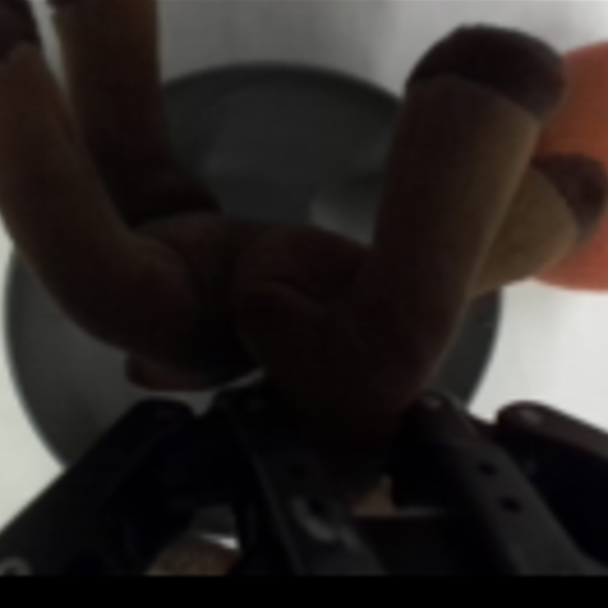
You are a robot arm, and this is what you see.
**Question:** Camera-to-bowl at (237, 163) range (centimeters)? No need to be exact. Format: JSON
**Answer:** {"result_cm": 19}

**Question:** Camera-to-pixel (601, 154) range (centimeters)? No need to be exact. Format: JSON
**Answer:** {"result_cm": 20}

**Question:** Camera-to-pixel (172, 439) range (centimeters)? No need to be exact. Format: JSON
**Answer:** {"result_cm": 11}

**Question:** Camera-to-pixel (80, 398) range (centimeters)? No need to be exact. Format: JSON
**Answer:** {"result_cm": 21}

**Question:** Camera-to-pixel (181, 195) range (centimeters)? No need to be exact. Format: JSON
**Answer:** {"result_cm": 14}

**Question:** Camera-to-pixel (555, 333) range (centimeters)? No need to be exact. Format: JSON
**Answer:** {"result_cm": 30}

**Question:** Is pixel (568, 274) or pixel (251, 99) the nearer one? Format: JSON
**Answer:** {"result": "pixel (251, 99)"}

